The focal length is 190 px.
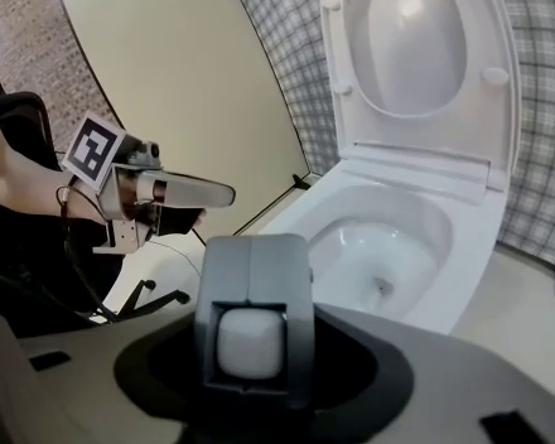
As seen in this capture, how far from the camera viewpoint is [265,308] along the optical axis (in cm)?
7.9

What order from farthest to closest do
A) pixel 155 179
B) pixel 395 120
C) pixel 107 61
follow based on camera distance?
pixel 107 61
pixel 395 120
pixel 155 179

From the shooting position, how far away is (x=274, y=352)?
0.07 metres

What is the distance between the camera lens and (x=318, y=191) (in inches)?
16.92

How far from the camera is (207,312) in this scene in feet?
0.24

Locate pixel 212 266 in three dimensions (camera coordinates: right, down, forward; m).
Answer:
(-0.030, 0.021, 0.084)

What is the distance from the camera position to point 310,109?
89.7 centimetres

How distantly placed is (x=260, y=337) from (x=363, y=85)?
46.4cm

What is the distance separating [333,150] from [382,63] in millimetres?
646

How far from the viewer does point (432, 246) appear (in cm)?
32.1

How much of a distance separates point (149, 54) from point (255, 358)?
1.11 meters

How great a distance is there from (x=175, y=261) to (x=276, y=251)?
4.228 ft

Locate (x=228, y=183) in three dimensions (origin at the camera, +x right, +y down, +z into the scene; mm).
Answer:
(-268, -213, 1013)

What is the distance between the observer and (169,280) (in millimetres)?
1053

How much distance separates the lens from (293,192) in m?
1.24

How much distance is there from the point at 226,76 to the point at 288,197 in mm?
795

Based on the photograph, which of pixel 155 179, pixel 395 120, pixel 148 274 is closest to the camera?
pixel 155 179

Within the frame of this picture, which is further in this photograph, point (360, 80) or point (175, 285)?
point (175, 285)

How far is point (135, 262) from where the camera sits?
1.26 metres

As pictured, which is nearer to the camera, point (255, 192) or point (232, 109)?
point (232, 109)

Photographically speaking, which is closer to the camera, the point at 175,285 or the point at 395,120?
the point at 395,120

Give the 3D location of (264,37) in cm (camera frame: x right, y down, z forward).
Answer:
(-5.0, -100.4, 77.1)

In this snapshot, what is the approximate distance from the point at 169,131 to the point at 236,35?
64.8 cm
